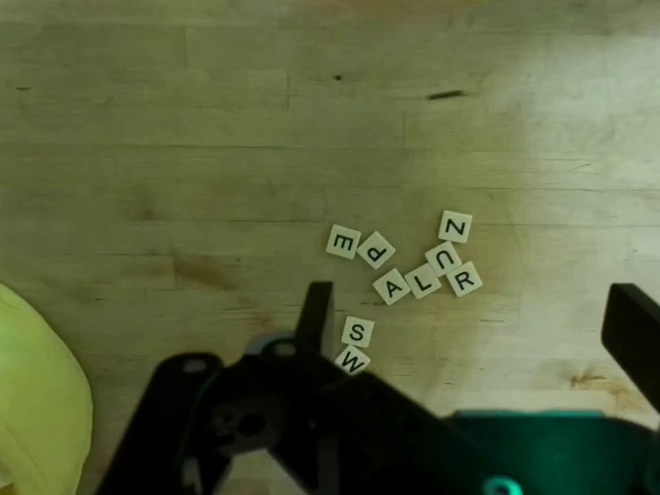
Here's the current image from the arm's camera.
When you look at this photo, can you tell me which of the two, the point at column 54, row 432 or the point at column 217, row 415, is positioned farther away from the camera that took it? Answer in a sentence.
Between the point at column 217, row 415 and the point at column 54, row 432, the one that lies farther from the camera is the point at column 54, row 432.

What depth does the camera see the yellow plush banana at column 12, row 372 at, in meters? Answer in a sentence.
The depth of the yellow plush banana at column 12, row 372 is 0.325 meters.

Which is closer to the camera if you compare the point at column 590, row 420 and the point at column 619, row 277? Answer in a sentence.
Between the point at column 590, row 420 and the point at column 619, row 277, the one closer to the camera is the point at column 590, row 420.

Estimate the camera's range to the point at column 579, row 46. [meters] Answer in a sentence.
From the viewpoint of this photo, the point at column 579, row 46 is 0.296 meters away.

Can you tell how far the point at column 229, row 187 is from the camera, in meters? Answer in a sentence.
The distance from the camera to the point at column 229, row 187 comes out to 0.328 meters.

